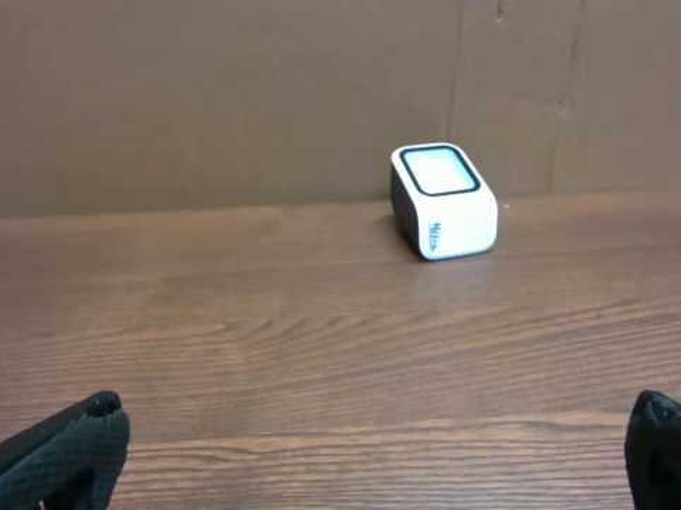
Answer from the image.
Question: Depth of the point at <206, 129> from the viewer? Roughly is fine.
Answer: 0.60 metres.

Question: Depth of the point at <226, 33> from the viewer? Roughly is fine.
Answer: 0.54 metres.

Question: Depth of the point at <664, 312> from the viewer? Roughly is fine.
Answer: 0.39 metres.

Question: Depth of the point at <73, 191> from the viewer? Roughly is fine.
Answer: 0.65 metres.

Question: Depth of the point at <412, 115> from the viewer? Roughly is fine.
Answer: 0.58 metres.

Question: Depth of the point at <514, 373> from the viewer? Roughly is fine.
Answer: 0.34 metres.

